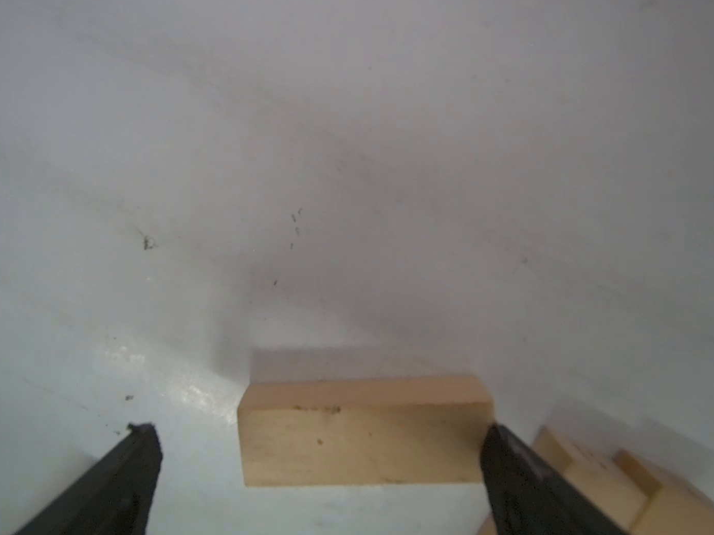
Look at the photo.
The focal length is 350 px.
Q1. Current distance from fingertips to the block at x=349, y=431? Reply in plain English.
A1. It measures 0.013 metres.

